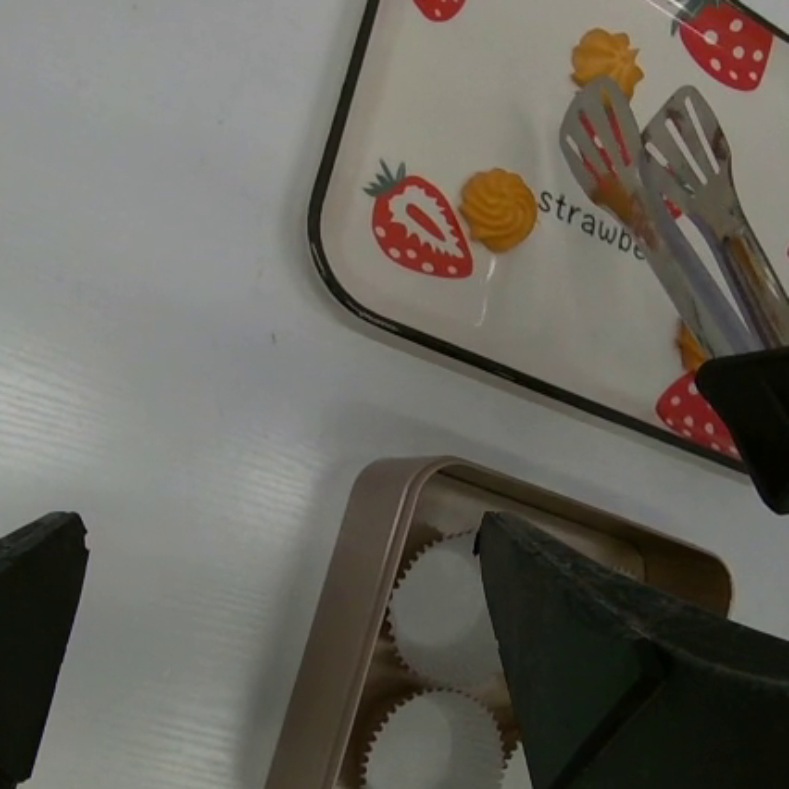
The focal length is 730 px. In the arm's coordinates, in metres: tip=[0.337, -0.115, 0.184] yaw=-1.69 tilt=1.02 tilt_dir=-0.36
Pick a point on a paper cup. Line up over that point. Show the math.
Paper cup: pixel (438, 756)
Spot straight below the gripper: (155, 519)
Offset right in the picture ≈ 0.133 m
Offset up in the picture ≈ -0.115 m
Picture right, in the arm's axes = (cos(yaw), sin(yaw)) = (cos(-1.69), sin(-1.69)) = (-0.119, -0.993)
Picture up, in the arm's axes = (-sin(yaw), cos(yaw)) = (0.993, -0.119)
Move = offset right × picture right + offset up × picture up = 0.133 × (-0.119, -0.993) + (-0.115) × (0.993, -0.119) = (-0.130, -0.118) m
Goal = tip + move = (0.337, -0.115) + (-0.130, -0.118) = (0.207, -0.233) m
Distance to move = √((-0.130)² + (-0.118)²) = 0.176 m
Lined up to begin with (within 0.02 m)? 0.176 ≥ 0.02, so no
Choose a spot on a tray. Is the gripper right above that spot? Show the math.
Tray: pixel (454, 95)
Spot straight below the gripper: (155, 519)
Offset right in the picture ≈ 0.145 m
Offset up in the picture ≈ 0.211 m
Picture right, in the arm's axes = (cos(yaw), sin(yaw)) = (cos(-1.69), sin(-1.69)) = (-0.119, -0.993)
Picture up, in the arm's axes = (-sin(yaw), cos(yaw)) = (0.993, -0.119)
Move = offset right × picture right + offset up × picture up = 0.145 × (-0.119, -0.993) + 0.211 × (0.993, -0.119) = (0.192, -0.169) m
Goal = tip + move = (0.337, -0.115) + (0.192, -0.169) = (0.529, -0.284) m
Distance to move = √(0.192² + (-0.169)²) = 0.256 m
Lined up (within 0.02 m)? 0.256 ≥ 0.02, so no
